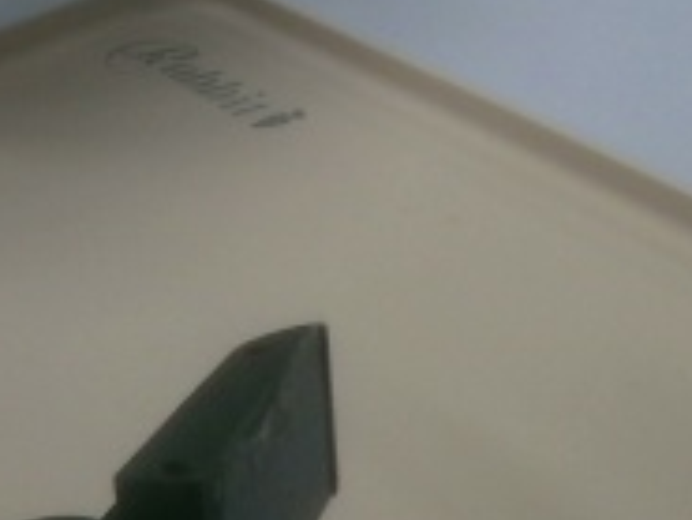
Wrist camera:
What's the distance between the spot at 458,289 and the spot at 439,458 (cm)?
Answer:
5.9 centimetres
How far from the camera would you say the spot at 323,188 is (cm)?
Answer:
28.9 centimetres
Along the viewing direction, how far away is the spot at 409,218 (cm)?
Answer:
27.1 centimetres
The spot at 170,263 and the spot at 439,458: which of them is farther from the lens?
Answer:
the spot at 170,263
